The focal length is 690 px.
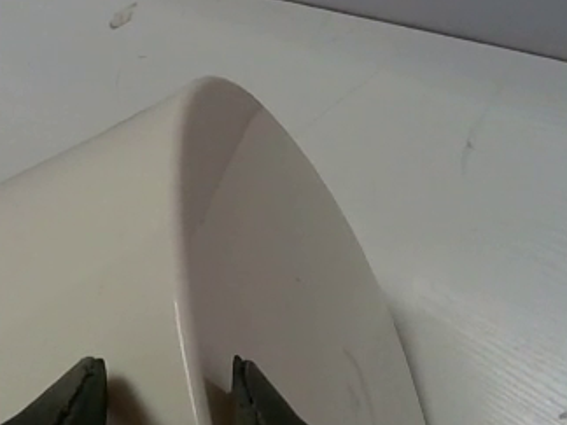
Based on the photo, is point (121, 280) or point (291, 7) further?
point (291, 7)

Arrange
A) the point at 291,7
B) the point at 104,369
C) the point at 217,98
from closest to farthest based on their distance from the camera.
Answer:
the point at 104,369, the point at 217,98, the point at 291,7

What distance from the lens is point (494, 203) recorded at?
398mm

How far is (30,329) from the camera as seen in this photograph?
0.523 ft

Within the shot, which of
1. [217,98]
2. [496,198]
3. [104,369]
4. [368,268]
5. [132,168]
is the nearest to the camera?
[104,369]

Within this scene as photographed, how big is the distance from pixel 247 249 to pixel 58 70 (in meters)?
0.542

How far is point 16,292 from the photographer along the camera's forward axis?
16.7 cm

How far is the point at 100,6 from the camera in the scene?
68.0 centimetres

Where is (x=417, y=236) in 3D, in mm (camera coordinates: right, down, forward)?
(76, 15, 409)

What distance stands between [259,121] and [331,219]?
53 millimetres

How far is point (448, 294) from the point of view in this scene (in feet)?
1.256

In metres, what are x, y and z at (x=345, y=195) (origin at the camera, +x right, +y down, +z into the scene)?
(0.038, -0.010, 0.446)

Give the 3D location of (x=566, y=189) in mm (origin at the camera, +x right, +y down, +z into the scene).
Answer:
(147, -11, 384)

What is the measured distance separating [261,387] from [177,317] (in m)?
0.030

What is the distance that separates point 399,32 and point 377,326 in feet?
0.880

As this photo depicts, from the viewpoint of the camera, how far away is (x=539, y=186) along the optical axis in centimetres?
39.2

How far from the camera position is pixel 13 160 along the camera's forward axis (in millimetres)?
634

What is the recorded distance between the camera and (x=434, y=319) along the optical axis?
0.379 metres

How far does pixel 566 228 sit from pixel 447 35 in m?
0.160

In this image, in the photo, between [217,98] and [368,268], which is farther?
[368,268]

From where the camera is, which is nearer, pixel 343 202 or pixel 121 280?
pixel 121 280

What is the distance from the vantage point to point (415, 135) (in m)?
0.443
